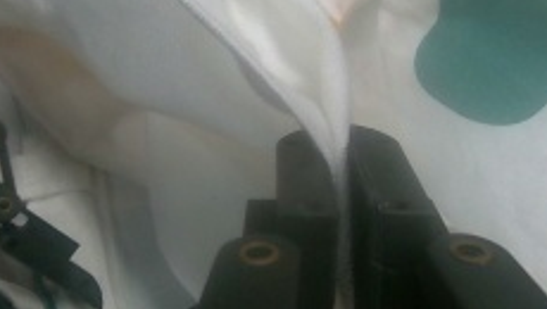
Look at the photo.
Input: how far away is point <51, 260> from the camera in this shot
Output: It's 0.173m away.
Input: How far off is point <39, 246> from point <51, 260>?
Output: About 0.006m, straight-line.
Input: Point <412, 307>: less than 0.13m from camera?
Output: Yes
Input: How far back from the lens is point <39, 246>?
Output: Somewhere near 0.170m.
